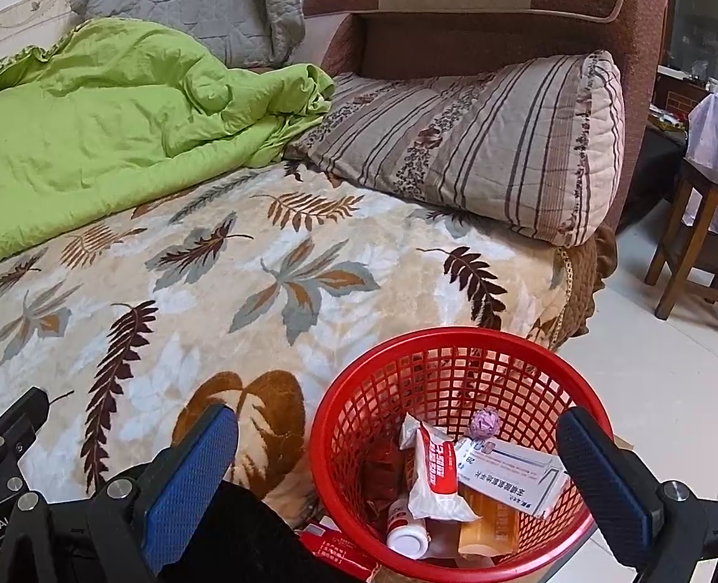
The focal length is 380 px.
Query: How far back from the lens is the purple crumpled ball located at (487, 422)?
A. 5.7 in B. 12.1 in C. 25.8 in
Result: B
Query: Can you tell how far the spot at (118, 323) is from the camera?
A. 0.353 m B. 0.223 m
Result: A
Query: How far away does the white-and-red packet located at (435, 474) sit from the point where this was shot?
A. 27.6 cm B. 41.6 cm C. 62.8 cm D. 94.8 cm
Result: A
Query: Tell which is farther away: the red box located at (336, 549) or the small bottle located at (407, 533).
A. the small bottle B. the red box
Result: B
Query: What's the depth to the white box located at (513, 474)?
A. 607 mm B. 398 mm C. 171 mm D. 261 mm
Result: D
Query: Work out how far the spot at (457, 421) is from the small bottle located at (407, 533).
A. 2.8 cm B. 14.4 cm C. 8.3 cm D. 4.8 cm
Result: B
